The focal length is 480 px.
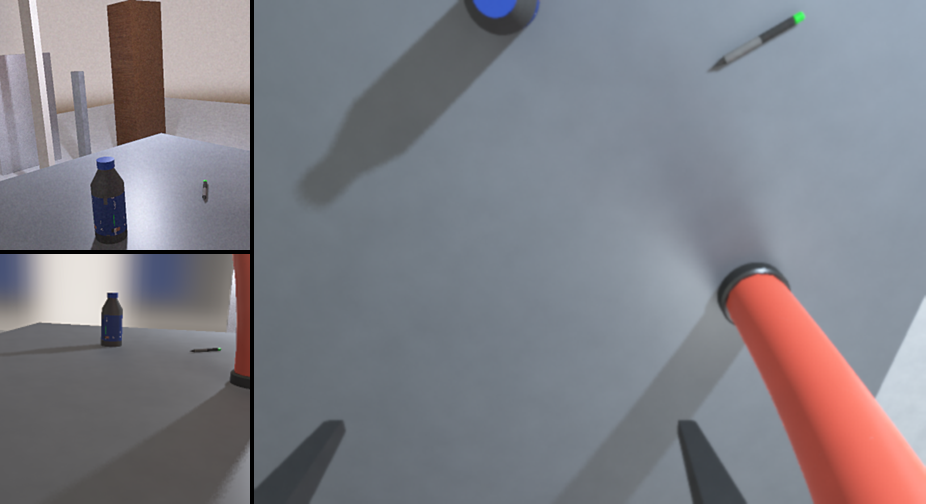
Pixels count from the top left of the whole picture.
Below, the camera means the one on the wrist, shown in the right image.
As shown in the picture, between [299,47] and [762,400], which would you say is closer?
[299,47]

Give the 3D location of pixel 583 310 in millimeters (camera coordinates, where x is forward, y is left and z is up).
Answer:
(619, 9, -76)

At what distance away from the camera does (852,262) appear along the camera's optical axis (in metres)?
0.61

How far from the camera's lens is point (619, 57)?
19.04 inches

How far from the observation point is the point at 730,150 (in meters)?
0.54

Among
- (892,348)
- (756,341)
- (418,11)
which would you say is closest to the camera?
(418,11)

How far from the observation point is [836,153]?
546 millimetres

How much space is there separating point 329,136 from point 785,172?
50.3 centimetres

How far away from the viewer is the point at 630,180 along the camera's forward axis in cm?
54.4

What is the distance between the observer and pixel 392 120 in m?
0.50

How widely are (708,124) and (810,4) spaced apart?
146 mm

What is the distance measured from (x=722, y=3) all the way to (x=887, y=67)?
19.5 centimetres

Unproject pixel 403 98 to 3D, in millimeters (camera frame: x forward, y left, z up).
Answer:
(488, 190, 156)

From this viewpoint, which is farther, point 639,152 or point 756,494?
point 756,494

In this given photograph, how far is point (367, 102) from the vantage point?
1.599 feet

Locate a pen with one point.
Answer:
[761, 38]

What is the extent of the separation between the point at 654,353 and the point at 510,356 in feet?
0.65

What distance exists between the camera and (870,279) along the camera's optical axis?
62.8cm
